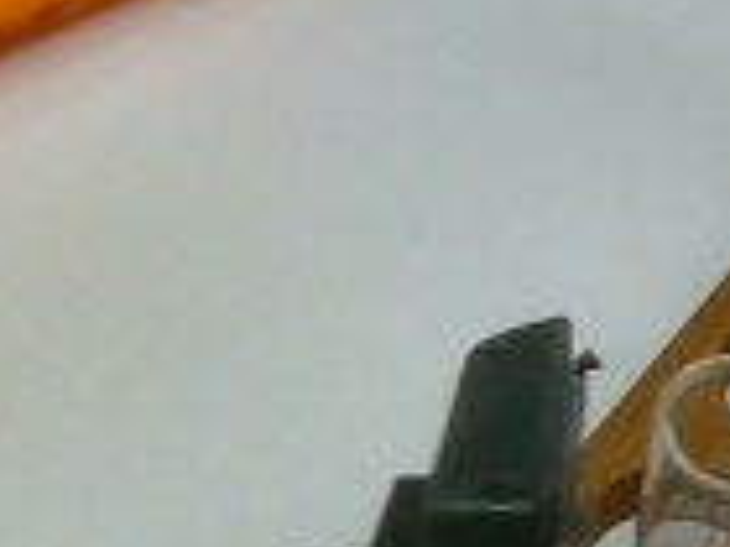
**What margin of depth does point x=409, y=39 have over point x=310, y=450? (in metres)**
0.134 metres

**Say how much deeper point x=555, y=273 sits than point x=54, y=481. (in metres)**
0.037 metres

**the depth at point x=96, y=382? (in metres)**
0.263 metres

